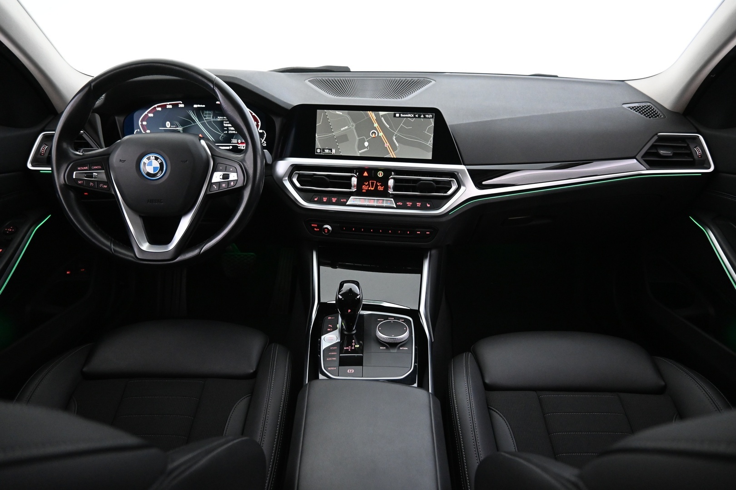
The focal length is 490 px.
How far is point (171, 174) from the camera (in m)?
0.850
